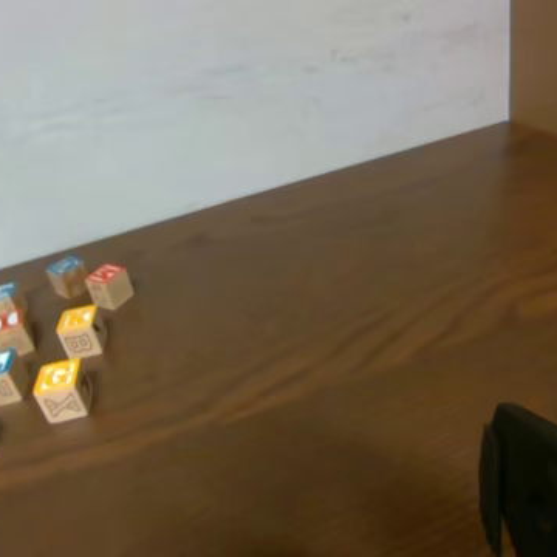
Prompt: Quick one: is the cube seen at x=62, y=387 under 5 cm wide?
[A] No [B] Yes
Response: [B] Yes

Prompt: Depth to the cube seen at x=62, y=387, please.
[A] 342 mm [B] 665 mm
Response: [A] 342 mm

